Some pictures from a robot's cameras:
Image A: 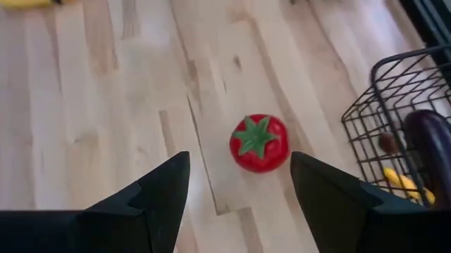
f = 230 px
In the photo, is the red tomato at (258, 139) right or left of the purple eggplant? Left
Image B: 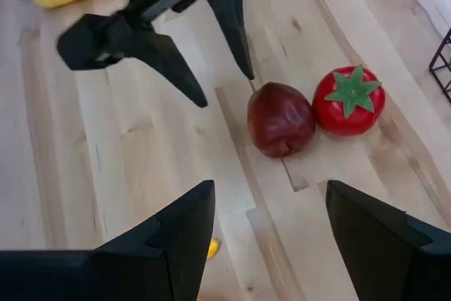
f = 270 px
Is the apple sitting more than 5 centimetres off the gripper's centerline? No
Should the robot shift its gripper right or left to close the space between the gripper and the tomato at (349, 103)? Right
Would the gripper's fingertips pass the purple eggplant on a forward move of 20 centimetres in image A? Yes
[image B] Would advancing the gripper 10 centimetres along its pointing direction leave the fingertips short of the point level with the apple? Yes
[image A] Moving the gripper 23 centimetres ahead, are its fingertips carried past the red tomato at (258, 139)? Yes
